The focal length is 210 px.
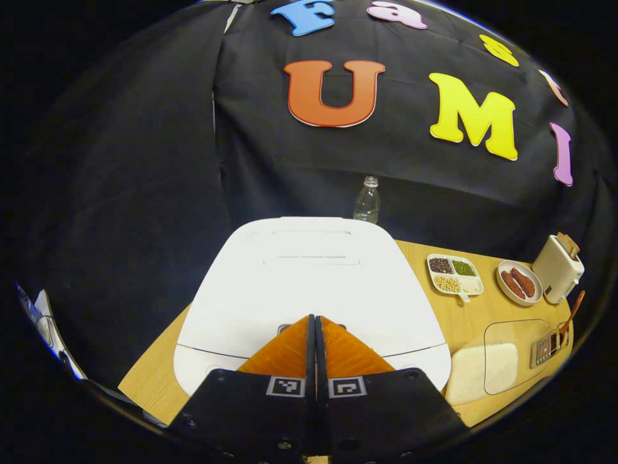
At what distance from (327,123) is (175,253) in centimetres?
72.0

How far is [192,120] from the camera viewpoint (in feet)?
1.638

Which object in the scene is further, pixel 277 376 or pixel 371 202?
pixel 371 202

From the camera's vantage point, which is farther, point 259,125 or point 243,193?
point 243,193

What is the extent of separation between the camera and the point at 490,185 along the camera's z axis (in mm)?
479

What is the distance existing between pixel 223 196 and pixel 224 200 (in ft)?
0.060

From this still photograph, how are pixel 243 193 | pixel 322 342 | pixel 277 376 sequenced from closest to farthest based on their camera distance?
1. pixel 277 376
2. pixel 322 342
3. pixel 243 193

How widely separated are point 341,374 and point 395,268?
0.552ft

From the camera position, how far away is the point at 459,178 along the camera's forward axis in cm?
51.8

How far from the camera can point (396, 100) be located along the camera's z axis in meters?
0.466

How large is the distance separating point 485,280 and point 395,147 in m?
0.529

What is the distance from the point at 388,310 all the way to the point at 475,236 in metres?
0.692

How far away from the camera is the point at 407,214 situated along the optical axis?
64.4 cm

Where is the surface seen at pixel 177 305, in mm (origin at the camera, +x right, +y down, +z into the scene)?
(-548, 337, 669)

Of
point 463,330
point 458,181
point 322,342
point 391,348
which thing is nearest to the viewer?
point 322,342

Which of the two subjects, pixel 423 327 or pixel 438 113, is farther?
pixel 438 113

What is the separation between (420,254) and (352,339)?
51.0 cm

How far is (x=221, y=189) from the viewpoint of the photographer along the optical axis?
2.295 feet

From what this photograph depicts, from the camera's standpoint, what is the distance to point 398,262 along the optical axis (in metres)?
0.225

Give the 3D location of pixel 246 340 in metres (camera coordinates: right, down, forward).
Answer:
(-0.054, 0.102, 0.142)

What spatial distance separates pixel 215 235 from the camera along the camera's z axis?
0.744m

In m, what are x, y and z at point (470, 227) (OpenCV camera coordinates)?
(0.585, -0.022, 0.576)

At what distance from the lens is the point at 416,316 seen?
0.154m
